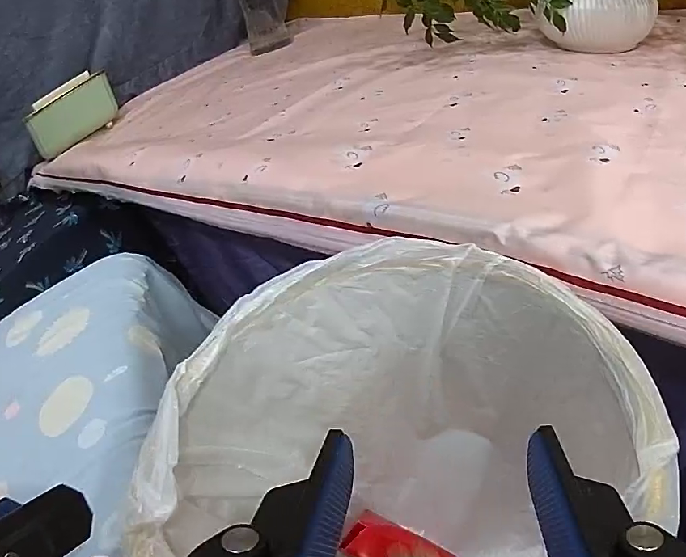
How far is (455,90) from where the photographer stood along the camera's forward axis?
0.465 meters

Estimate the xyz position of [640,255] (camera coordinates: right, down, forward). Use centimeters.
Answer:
(14.0, -1.4, 20.8)

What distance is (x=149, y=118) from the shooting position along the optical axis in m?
0.820

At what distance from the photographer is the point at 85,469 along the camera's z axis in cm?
25.4

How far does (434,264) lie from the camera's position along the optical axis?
0.278 m

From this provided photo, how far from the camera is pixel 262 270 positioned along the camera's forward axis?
2.478ft

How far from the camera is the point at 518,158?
0.315 metres

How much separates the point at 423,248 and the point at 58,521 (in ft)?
0.730

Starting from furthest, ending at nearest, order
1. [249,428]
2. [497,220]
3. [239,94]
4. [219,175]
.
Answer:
[239,94] → [219,175] → [249,428] → [497,220]

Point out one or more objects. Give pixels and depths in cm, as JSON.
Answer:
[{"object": "pink-covered table", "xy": [599, 166], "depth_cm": 28.2}, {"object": "round bin", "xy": [631, 392], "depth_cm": 17.5}]

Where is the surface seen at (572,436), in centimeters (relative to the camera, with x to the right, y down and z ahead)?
(12.7, 8.9, 25.1)

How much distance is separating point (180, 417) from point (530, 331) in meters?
0.190

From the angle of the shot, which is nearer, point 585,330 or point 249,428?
point 585,330

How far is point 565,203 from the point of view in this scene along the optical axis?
258 mm

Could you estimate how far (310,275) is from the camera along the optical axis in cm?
29.2

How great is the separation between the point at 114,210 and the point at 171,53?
509 millimetres

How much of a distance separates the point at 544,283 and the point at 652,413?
3.52 inches

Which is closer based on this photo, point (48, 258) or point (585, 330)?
point (585, 330)
